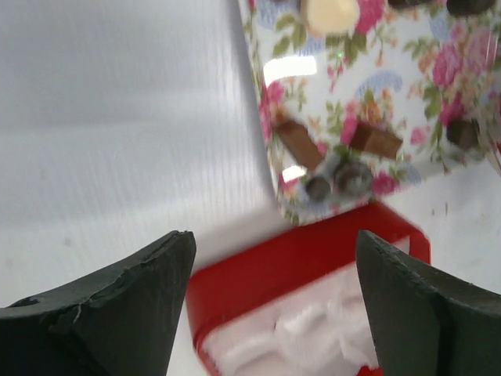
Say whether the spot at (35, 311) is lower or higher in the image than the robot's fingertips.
lower

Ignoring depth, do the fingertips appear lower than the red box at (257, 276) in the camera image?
no

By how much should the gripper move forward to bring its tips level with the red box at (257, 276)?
0.027 m

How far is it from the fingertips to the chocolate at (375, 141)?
0.131 m

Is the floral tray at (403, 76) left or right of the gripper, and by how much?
right by 0.093 m

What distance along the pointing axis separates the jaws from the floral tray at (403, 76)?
0.139 m

